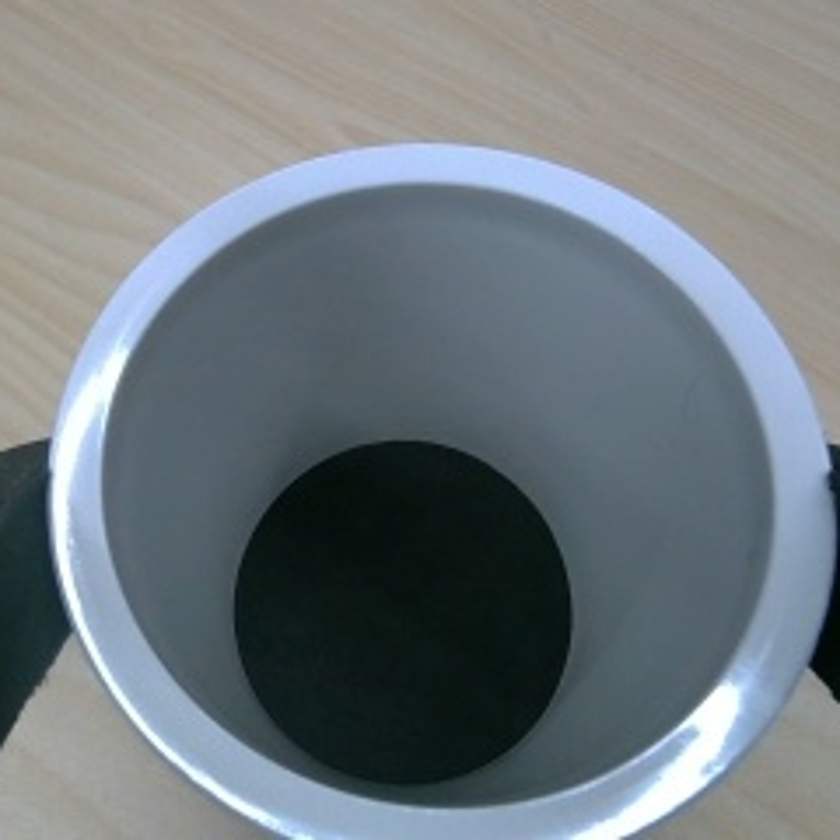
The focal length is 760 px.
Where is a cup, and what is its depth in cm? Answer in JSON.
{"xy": [421, 292], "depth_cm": 10.6}
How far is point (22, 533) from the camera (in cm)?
7.5
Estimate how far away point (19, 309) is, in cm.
20.9
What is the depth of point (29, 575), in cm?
7.7
